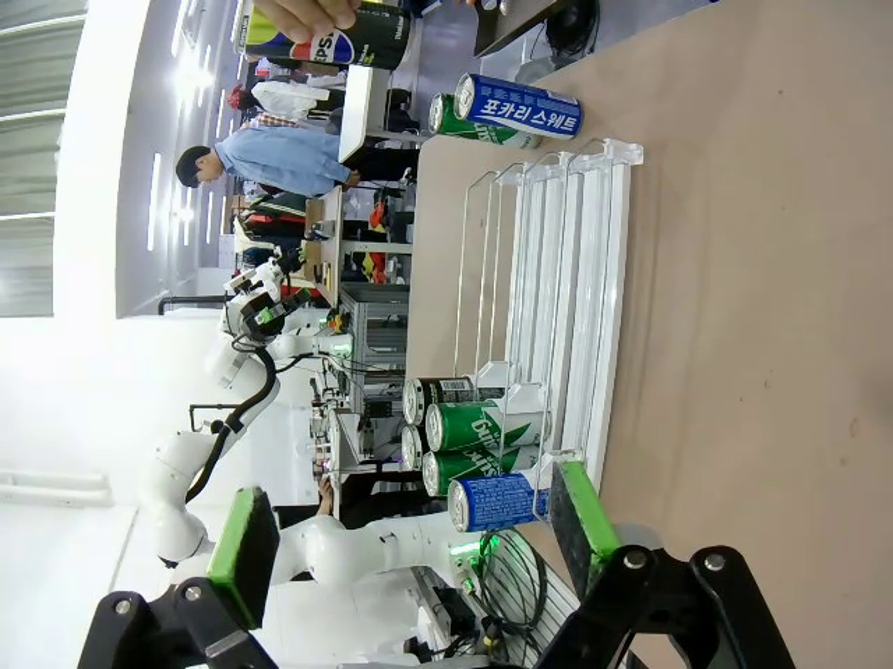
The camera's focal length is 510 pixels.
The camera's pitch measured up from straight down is 69 deg.
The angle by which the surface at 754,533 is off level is 0 deg.
